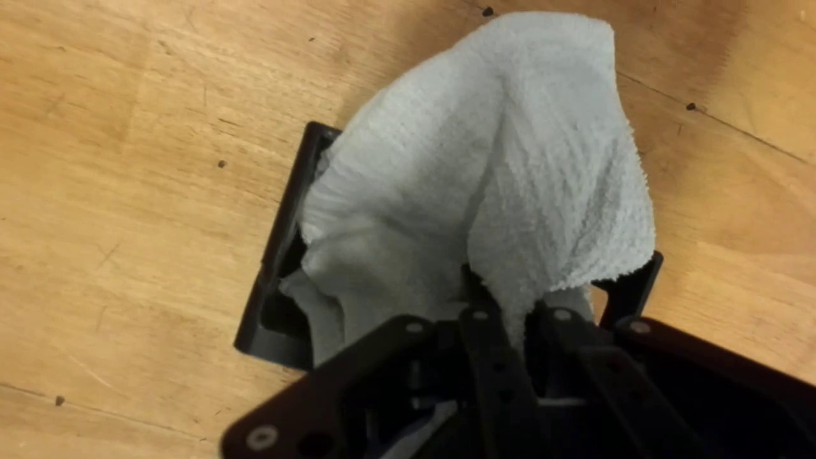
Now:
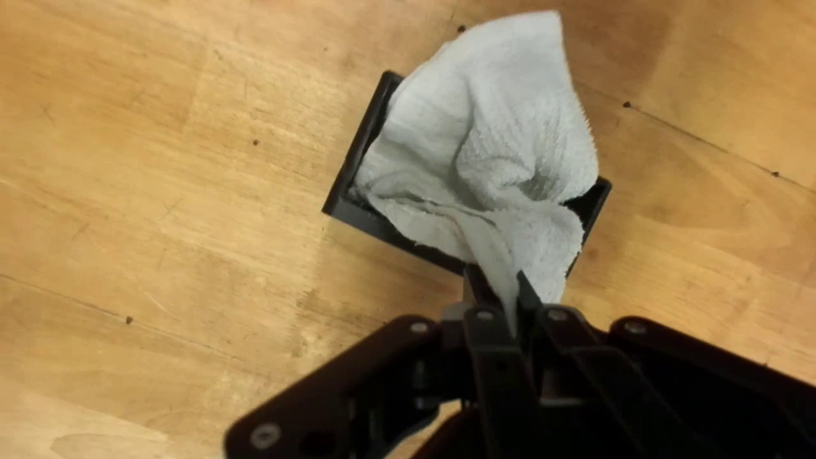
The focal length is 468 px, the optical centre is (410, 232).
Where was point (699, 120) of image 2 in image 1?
[775, 124]
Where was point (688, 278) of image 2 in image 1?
[757, 315]
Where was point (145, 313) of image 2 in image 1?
[81, 391]
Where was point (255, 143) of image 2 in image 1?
[221, 164]
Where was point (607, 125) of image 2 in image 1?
[666, 133]
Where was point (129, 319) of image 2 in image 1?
[59, 399]
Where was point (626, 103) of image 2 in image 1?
[690, 105]
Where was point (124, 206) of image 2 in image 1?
[45, 253]
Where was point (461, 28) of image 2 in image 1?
[488, 11]
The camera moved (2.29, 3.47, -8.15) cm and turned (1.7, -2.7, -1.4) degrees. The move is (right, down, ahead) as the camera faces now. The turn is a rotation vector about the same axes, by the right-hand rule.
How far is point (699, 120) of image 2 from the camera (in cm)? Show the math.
Match in image 1: (775, 124)
Lens distortion: small
Without the rotation = (775, 124) rotated by (-1.7, 2.7, 1.4) degrees = (812, 144)
Shift in x = 812 − 699 = 113 px
Pixels from centre = 812 − 410 = 402 px
Depth = (focal length × move right − pixels from centre × move ahead) / shift = (468 × 2.29 − 402 × (-8.15)) / 113 = (1071.72 − (-3276.3)) / 113 = 4348.02 / 113 = 38.5 cm
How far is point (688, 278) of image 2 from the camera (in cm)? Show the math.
Match in image 1: (757, 315)
Lens distortion: small
Without the rotation = (757, 315) rotated by (-1.7, 2.7, 1.4) degrees = (792, 342)
Shift in x = 792 − 688 = 104 px
Pixels from centre = 792 − 410 = 382 px
Depth = (focal length × move right − pixels from centre × move ahead) / shift = (468 × 2.29 − 382 × (-8.15)) / 104 = (1071.72 − (-3113.3)) / 104 = 4185.02 / 104 = 40.2 cm
